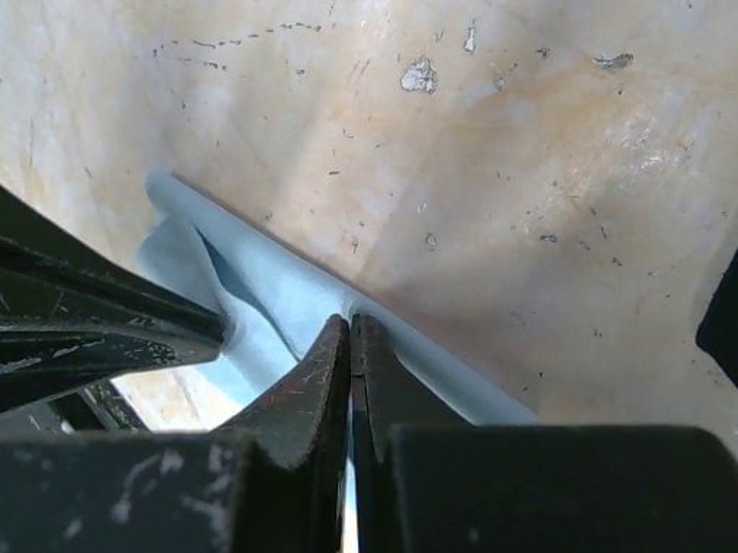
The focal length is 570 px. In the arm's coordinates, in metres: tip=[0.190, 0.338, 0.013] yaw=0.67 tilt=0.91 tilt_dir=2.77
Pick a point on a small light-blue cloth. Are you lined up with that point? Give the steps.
Small light-blue cloth: pixel (274, 298)
Where the gripper would land if lowered vertically: (365, 321)
Offset right in the image ≈ -0.030 m
Offset up in the image ≈ 0.003 m
Image right, in the arm's axes = (cos(yaw), sin(yaw)) = (cos(0.67), sin(0.67)) = (0.784, 0.621)
Image up, in the arm's axes = (-sin(yaw), cos(yaw)) = (-0.621, 0.784)
Move = offset right × image right + offset up × image up = -0.030 × (0.784, 0.621) + 0.003 × (-0.621, 0.784) = (-0.025, -0.016) m
New position = tip + move = (0.190, 0.338) + (-0.025, -0.016) = (0.165, 0.322) m
Length of the move = √((-0.025)² + (-0.016)²) = 0.030 m
Lined up (within 0.02 m)? 0.030 ≥ 0.02, so no
